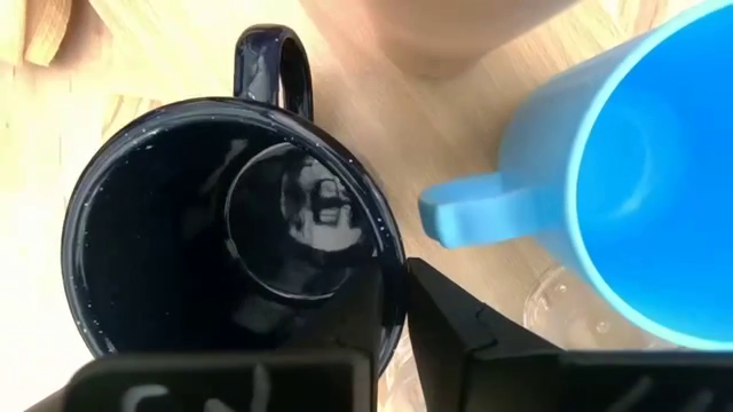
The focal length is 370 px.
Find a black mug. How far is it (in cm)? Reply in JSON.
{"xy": [230, 216], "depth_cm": 14.7}
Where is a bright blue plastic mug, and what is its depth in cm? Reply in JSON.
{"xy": [612, 182], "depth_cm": 16.7}
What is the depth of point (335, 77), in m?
0.181
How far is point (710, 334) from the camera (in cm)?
9.5
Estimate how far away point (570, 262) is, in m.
0.103
